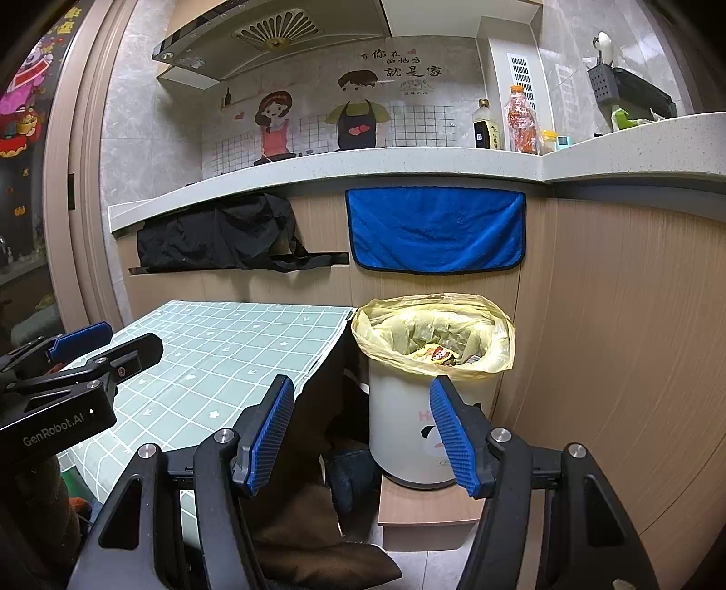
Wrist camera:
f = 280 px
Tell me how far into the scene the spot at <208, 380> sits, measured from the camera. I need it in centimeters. Around 36.6 centimeters.
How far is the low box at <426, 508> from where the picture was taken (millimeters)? The depth is 408 millimeters.
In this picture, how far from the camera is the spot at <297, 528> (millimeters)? Maybe 239 millimeters.
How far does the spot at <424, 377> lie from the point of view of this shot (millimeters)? 363 millimeters or so.
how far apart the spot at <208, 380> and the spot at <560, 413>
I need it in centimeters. Around 57.2 centimeters.
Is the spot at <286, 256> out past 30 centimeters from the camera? Yes.
